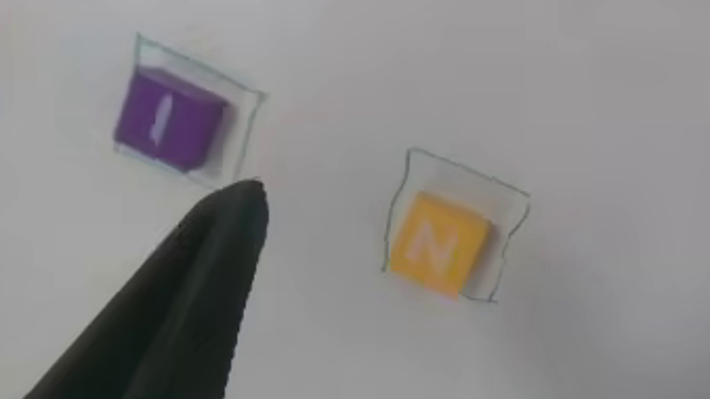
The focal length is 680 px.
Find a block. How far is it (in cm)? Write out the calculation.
Position in the image: (442, 236)
Edge pixels: (422, 282), (456, 205)
Apparent size = sqrt((456 - 422)^2 + (282 - 205)^2) = 84 px
True size: about 3.1 cm
Distance from the camera = focal length * true size / apparent size = 680 * 3.1 / 84 = 25.1 cm
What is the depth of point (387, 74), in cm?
25.4
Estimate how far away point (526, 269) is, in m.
0.268
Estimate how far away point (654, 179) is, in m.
0.258
